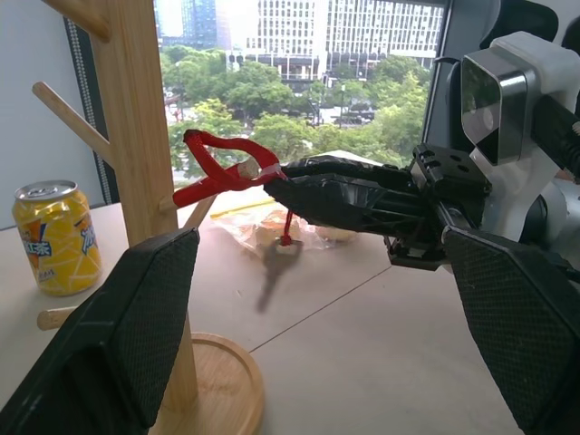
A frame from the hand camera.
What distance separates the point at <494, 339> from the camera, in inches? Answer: 3 inches
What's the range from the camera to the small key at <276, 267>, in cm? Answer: 45 centimeters
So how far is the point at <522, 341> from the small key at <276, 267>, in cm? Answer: 39 centimeters
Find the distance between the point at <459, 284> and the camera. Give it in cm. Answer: 10 centimeters
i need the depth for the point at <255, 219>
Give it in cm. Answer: 49 centimeters
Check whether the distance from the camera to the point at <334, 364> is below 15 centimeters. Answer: no
